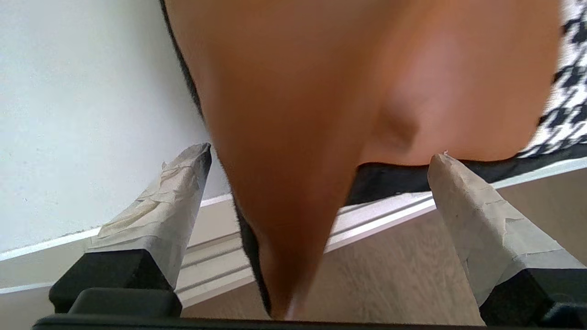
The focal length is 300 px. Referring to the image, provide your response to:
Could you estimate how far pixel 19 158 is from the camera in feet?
0.53

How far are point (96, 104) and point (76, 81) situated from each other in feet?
0.06

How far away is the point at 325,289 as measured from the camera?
0.77m

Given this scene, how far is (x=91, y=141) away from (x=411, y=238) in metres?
0.90

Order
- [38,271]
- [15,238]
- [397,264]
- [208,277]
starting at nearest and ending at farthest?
[15,238] → [38,271] → [208,277] → [397,264]

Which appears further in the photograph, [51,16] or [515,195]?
[515,195]

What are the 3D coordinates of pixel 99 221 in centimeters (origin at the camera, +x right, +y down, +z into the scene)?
(-10.9, 2.9, 16.7)

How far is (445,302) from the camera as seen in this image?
34.59 inches

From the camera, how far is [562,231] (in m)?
1.11

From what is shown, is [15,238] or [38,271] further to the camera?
[38,271]

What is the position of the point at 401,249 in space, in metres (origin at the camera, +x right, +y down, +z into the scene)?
(0.322, 0.237, 0.882)

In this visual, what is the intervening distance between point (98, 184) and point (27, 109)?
59 millimetres

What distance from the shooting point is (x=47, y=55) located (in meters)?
0.18

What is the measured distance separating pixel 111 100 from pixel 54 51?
1.79 inches

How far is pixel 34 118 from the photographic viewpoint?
0.17 meters

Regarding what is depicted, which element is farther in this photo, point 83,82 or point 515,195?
point 515,195

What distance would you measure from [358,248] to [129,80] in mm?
756

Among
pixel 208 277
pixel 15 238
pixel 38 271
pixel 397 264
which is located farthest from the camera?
pixel 397 264

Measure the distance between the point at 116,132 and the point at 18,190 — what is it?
0.186 feet

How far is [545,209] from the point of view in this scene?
1.12m

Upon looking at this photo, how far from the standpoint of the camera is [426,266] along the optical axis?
0.90 metres

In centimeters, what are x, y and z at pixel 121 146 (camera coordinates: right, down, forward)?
(-10.5, -1.4, 18.2)

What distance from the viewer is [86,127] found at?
7.02 inches
